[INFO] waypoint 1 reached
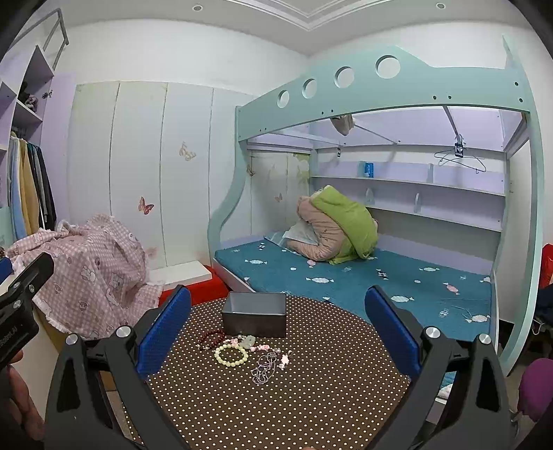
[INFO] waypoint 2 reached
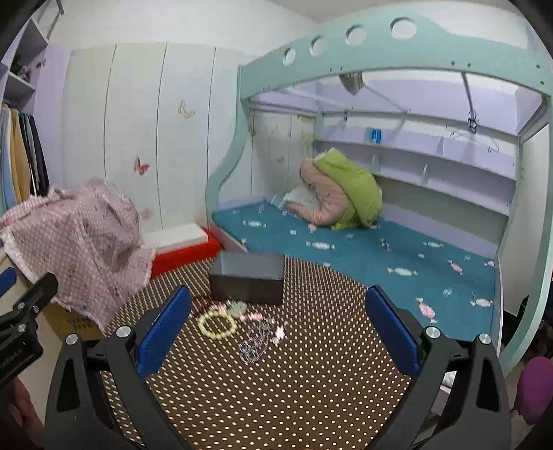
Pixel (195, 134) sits 1.4 m from the camera.
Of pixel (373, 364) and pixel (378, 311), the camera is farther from pixel (373, 364).
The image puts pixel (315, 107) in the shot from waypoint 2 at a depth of 1.9 m.
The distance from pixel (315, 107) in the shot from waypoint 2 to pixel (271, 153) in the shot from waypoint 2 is 0.7 m.
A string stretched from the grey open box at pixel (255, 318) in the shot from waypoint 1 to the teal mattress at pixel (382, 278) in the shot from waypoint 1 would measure 1.1 m.
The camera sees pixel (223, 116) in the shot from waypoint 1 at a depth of 1.6 m.
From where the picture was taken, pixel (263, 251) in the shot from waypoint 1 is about 1.8 m away.
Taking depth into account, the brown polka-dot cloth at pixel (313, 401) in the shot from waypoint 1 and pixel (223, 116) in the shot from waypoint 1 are 1.9 m apart.
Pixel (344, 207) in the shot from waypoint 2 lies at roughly 1.4 m from the camera.
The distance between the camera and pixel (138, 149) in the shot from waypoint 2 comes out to 1.2 m.
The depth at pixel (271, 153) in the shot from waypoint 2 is 1.9 m.
